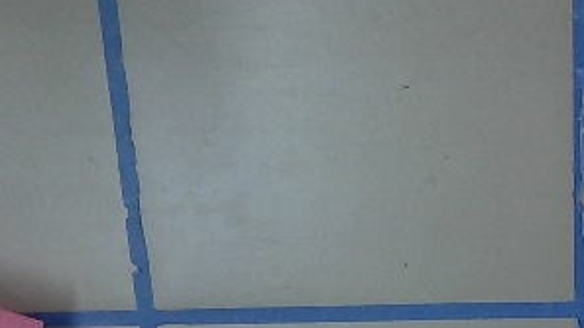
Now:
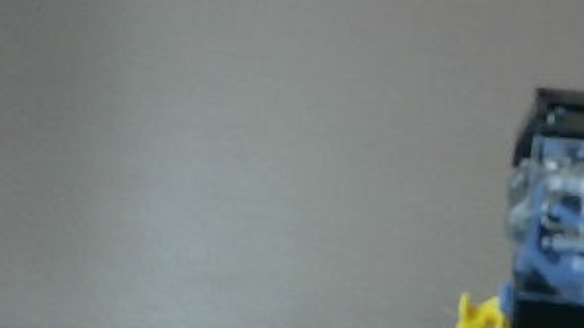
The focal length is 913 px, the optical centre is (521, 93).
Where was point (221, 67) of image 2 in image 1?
out of view
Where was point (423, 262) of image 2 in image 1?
out of view
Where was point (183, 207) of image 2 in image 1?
out of view
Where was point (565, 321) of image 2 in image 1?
out of view
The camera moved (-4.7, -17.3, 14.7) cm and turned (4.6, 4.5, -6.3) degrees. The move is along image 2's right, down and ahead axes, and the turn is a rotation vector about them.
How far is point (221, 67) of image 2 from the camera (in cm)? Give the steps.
Same point in image 1: out of view, so can't triangulate
Estimated depth ≈ 28.6 cm
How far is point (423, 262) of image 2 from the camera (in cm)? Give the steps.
Same point in image 1: out of view, so can't triangulate
Estimated depth ≈ 29.9 cm
